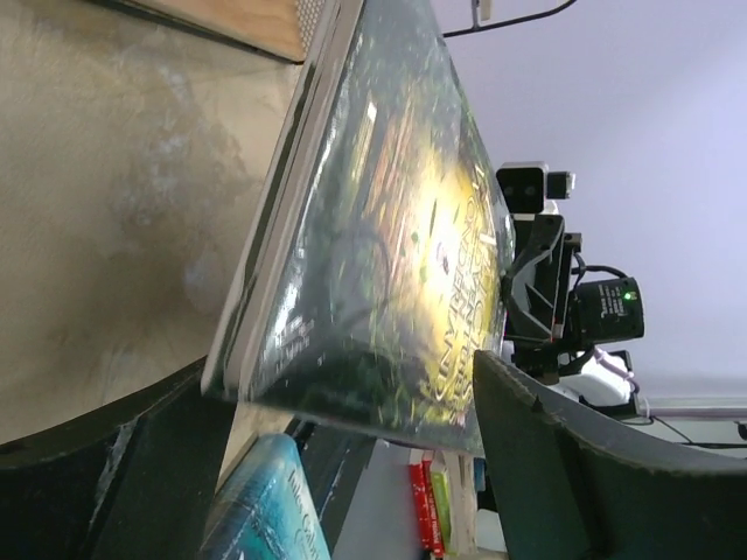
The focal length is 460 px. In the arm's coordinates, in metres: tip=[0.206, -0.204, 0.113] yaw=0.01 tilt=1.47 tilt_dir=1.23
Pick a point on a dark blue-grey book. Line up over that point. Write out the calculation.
Dark blue-grey book: at (364, 302)
Spot straight below the gripper: (355, 358)
Gap right in the image ~ -0.023 m
Gap up in the image ~ 0.011 m
Image right, in the arm's axes = (cos(yaw), sin(yaw)) = (cos(0.01), sin(0.01)) = (1.000, 0.010)
Image up, in the arm's axes = (-sin(yaw), cos(yaw)) = (-0.010, 1.000)
Move = gap right * image right + gap up * image up = -0.023 * (1.000, 0.010) + 0.011 * (-0.010, 1.000) = (-0.023, 0.011) m
Target = tip + move = (0.206, -0.204) + (-0.023, 0.011) = (0.183, -0.193) m
Length of the move = sqrt((-0.023)**2 + 0.011**2) = 0.025 m
Lined up already (within 0.02 m)? 0.025 >= 0.02, so no
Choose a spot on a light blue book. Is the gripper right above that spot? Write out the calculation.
Light blue book: at (263, 519)
Spot straight below the gripper: (355, 358)
Gap right in the image ~ 0.108 m, after correcting for the viewing angle (in raw pixels, the point is left of the landing spot)
Gap up in the image ~ -0.062 m
Image right, in the arm's axes = (cos(yaw), sin(yaw)) = (cos(0.01), sin(0.01)) = (1.000, 0.010)
Image up, in the arm's axes = (-sin(yaw), cos(yaw)) = (-0.010, 1.000)
Move = gap right * image right + gap up * image up = 0.108 * (1.000, 0.010) + (-0.062) * (-0.010, 1.000) = (0.109, -0.061) m
Target = tip + move = (0.206, -0.204) + (0.109, -0.061) = (0.315, -0.265) m
Length of the move = sqrt(0.109**2 + (-0.061)**2) = 0.125 m
Lined up (within 0.02 m)? 0.125 >= 0.02, so no
